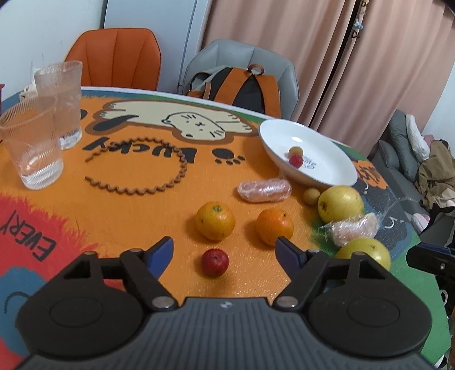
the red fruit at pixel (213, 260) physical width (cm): 2.5
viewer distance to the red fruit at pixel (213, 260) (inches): 7.1
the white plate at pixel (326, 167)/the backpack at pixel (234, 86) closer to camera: white plate
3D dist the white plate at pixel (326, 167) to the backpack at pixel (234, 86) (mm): 487
